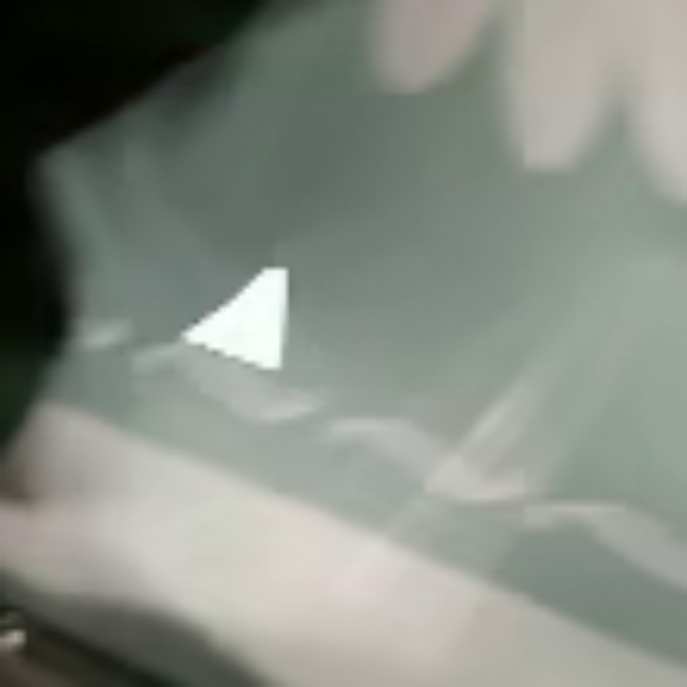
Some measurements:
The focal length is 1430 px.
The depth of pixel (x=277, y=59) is 8.3 in.
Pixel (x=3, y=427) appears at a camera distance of 10.9 in.
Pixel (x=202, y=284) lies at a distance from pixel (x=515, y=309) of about 2.2 in.
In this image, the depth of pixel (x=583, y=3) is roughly 7.3 in.
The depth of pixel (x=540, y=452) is 8.6 in.
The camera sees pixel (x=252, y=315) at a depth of 9.3 in.
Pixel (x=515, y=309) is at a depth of 8.3 in.
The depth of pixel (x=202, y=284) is 9.4 in.
